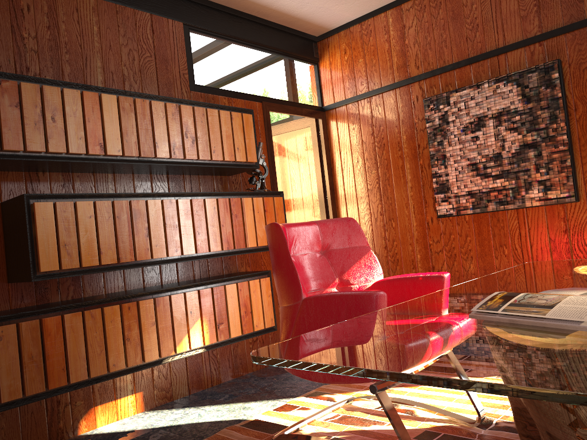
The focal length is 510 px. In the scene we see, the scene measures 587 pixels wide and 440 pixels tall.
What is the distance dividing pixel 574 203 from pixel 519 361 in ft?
8.68

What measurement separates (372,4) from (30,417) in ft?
11.5

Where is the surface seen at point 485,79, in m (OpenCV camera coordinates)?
(1.29, -0.94, 3.42)

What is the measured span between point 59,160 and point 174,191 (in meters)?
0.88

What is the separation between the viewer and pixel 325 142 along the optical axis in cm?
432

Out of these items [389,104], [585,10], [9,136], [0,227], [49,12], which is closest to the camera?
[9,136]

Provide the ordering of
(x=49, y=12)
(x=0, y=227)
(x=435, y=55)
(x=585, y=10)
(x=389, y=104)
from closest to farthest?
(x=0, y=227) < (x=49, y=12) < (x=585, y=10) < (x=435, y=55) < (x=389, y=104)

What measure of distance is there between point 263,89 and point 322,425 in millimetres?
2506

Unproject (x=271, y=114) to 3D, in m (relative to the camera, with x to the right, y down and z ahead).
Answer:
(-1.20, -5.73, 27.56)

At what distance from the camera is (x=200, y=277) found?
10.6ft

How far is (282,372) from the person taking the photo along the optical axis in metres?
3.38

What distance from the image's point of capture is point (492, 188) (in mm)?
3361

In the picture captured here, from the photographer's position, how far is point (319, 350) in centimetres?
107

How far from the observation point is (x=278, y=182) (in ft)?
15.1

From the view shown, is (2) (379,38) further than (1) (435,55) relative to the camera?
Yes

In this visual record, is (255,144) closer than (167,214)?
No

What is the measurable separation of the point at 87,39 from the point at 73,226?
1.16m

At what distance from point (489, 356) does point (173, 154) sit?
7.41 ft

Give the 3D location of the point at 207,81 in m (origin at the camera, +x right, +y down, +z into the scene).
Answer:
(-0.59, -0.95, 3.49)

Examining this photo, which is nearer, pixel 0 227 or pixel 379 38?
pixel 0 227

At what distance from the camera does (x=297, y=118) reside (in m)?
4.56

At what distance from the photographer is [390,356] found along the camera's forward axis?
96 cm

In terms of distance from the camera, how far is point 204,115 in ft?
9.85
